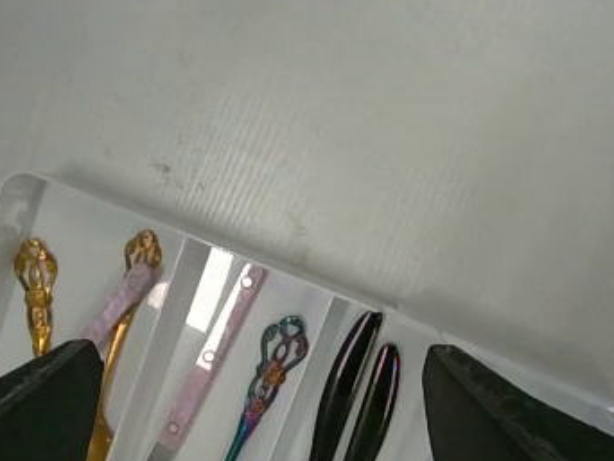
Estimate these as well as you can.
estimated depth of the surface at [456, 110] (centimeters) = 36.8
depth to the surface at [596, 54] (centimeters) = 35.8
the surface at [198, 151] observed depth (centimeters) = 38.6
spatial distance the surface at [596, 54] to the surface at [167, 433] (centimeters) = 30.2
